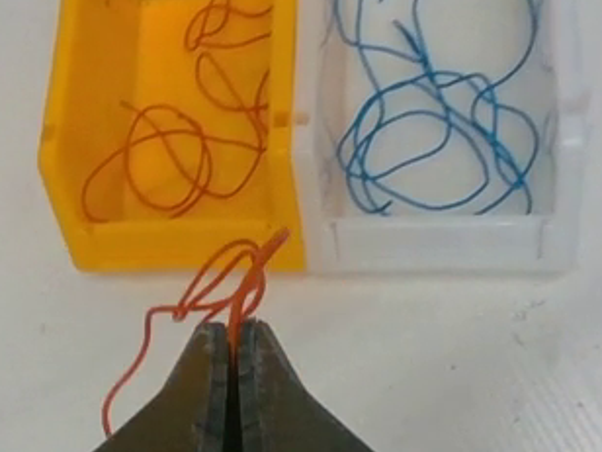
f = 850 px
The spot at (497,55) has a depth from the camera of 44.0 centimeters.
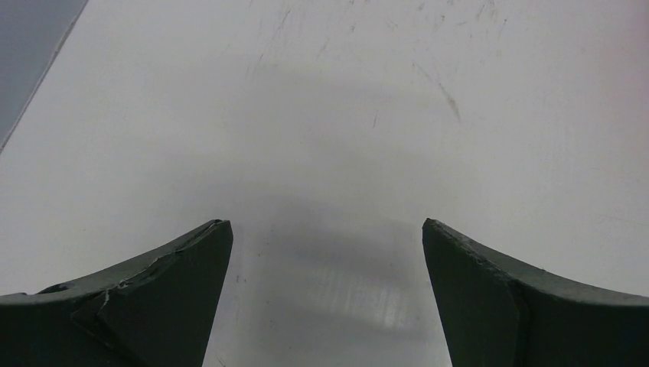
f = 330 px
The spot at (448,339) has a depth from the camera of 11.9 centimeters.
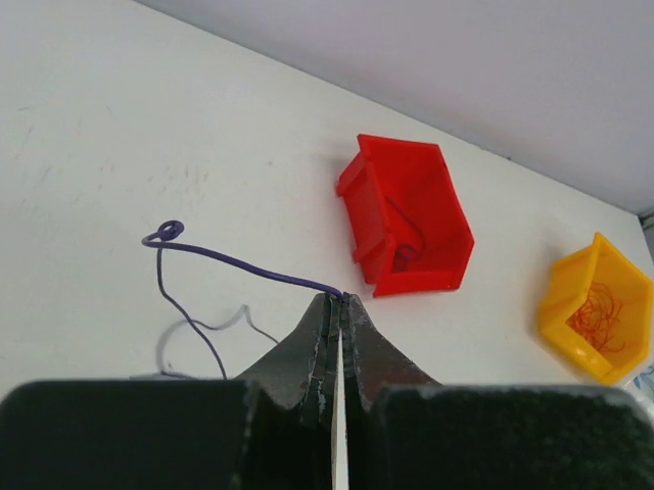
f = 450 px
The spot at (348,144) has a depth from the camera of 60.5 centimeters.
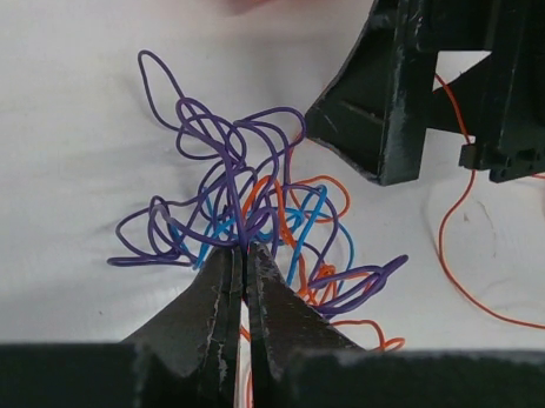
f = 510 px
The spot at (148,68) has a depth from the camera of 25.9 centimeters.
